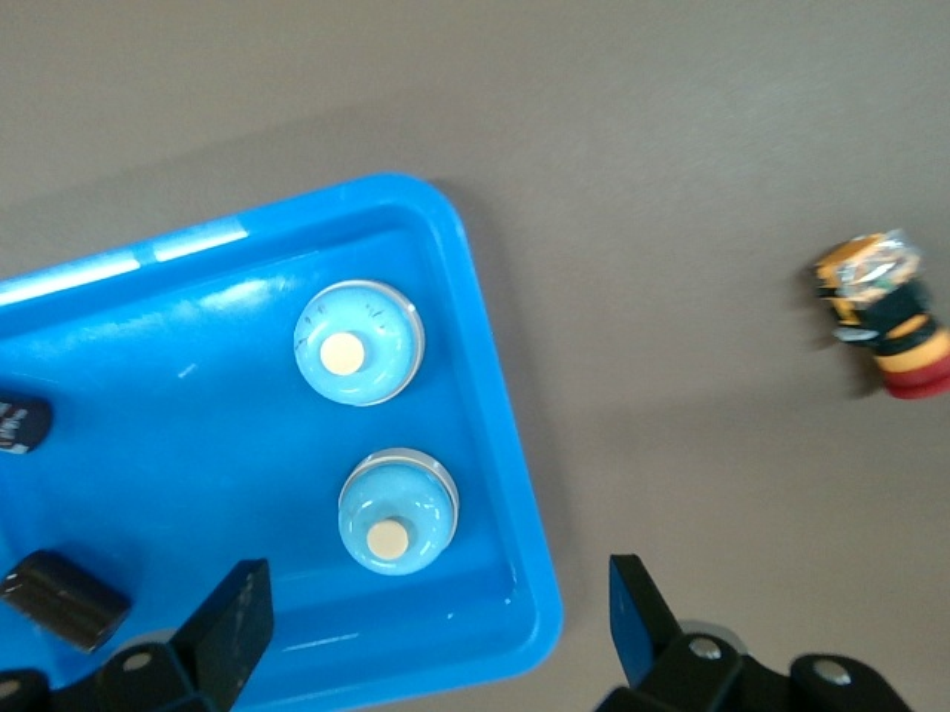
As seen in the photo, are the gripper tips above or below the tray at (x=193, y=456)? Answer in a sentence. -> In the photo, the gripper tips are below the tray at (x=193, y=456).
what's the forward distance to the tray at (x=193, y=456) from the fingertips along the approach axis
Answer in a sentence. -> The forward offset of the tray from the gripper's fingertips along the approach axis is 6.1 in.
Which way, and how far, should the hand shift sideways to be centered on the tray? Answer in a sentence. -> The left/right displacement of the tray relative to the tool tip is 5.7 in left.
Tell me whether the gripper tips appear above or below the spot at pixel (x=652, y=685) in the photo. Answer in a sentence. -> In the photo, the gripper tips are above the spot at pixel (x=652, y=685).
